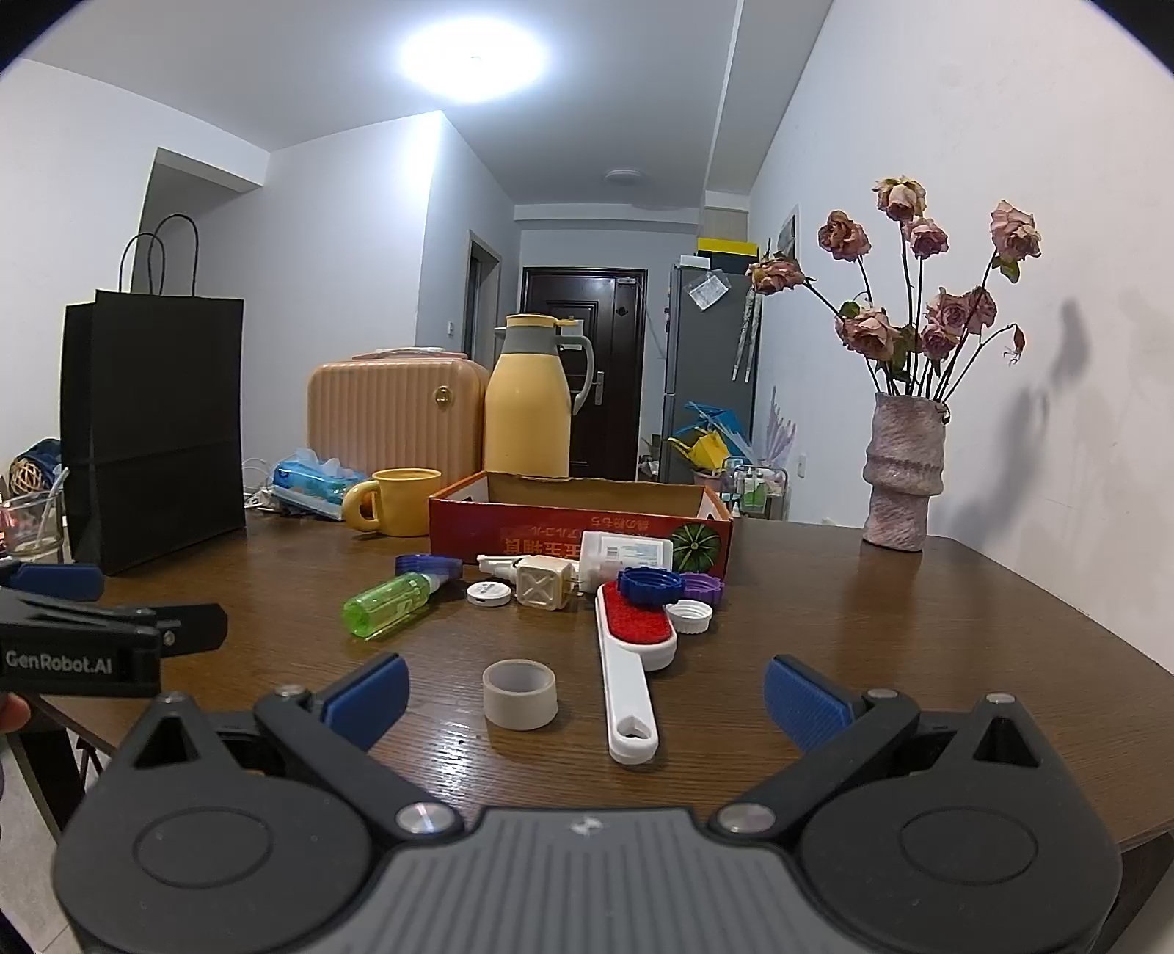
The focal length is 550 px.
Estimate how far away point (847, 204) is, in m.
1.434
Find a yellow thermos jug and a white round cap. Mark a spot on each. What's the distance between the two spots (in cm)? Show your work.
Yellow thermos jug: pixel (527, 395), depth ≈ 80.2 cm
White round cap: pixel (483, 594), depth ≈ 48.7 cm
Difference in the image plane ≈ 26.0 cm
Depth difference = 80.2 − 48.7 = 31.5 cm
Straight-line distance = √(difference in the image plane² + depth difference²) = √(26.0² + 31.5²) = 40.8 cm
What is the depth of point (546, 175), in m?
3.719
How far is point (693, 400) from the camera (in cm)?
325.9
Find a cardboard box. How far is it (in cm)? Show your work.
Location: (491, 514)
Opposite edges: (429, 514), (731, 530)
Size in the image = √((731 − 429)² + (530 − 514)²) = 302 px
Real size ≈ 32.4 cm
Distance from the camera = focal length × real size ÷ size in the image = 550 × 32.4 ÷ 302 = 59.0 cm
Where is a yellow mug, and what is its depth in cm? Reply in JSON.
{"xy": [397, 492], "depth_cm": 66.9}
